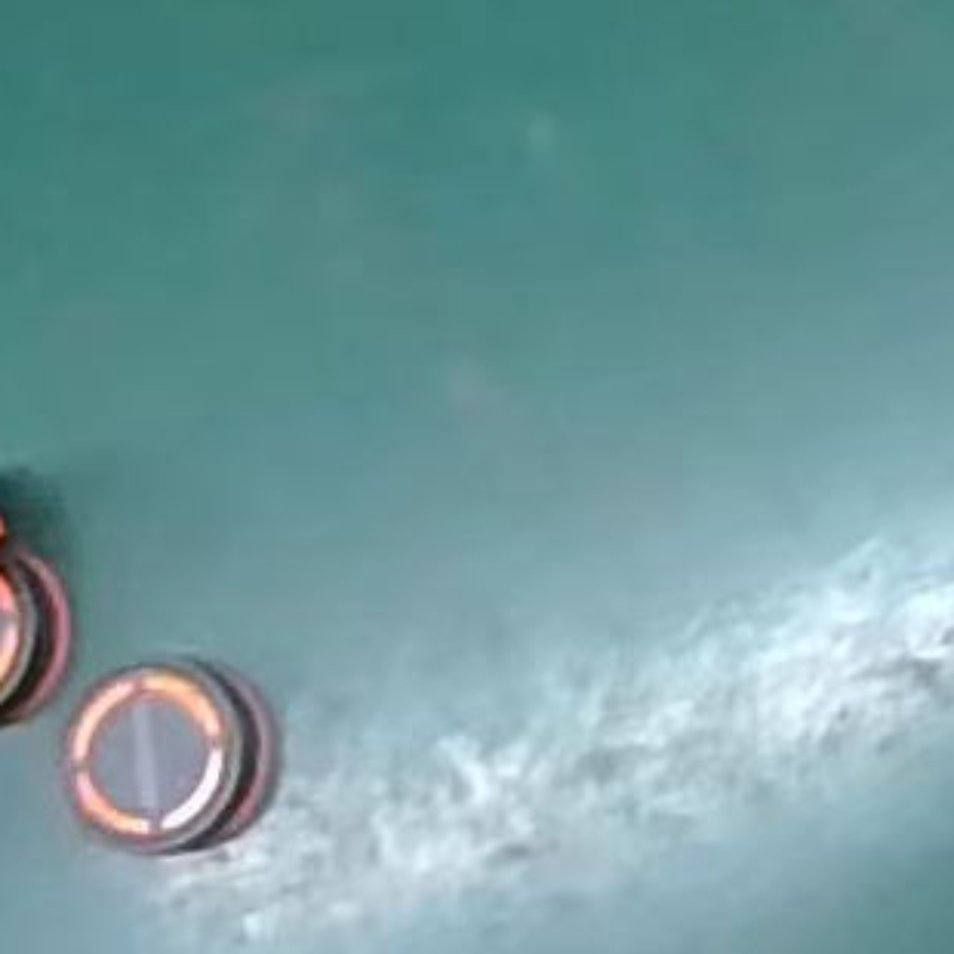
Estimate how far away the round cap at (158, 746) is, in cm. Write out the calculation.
Edge pixels: (63, 759), (277, 759)
Real size ≈ 2.8 cm
Size in the image = 277 − 63 = 214 px
Focal length ≈ 2120 px
Distance from the camera = focal length × real size / size in the image = 2120 × 2.8 / 214 = 27.7 cm
